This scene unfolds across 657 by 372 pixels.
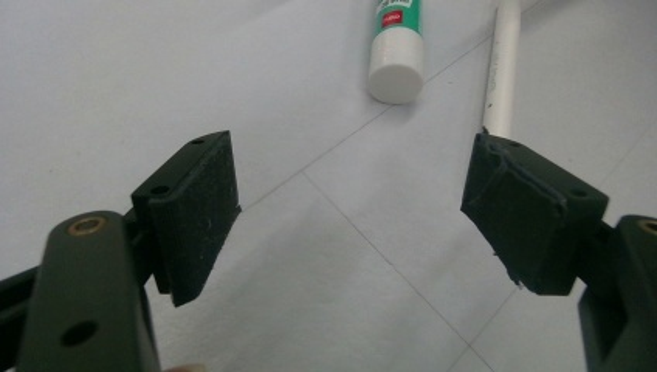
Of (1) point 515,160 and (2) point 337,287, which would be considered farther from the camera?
(2) point 337,287

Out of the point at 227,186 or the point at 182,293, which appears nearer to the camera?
the point at 182,293

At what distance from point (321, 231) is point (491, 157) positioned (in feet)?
0.22

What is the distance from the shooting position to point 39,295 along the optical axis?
2.12 inches

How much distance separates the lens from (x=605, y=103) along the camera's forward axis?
173mm

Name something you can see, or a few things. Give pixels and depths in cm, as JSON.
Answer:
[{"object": "green-and-white glue stick", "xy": [397, 42], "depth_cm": 15.3}, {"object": "white pencil", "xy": [499, 70], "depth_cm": 16.9}]

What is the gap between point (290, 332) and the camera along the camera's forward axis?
0.12 meters

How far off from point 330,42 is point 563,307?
0.541 feet

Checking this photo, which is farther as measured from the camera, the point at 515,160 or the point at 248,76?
the point at 248,76

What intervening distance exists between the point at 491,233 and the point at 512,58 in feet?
0.41

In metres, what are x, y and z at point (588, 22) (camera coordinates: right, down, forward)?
(0.160, -0.101, 0.206)

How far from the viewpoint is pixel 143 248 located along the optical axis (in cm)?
7.3

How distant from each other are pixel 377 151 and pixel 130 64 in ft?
0.44

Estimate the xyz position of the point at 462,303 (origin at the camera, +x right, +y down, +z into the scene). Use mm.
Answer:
(49, 43, 122)

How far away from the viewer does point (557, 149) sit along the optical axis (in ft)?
0.52

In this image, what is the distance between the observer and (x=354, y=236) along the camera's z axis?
0.13 metres

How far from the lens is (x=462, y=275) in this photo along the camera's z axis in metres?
0.13

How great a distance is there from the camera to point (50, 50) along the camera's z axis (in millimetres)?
175
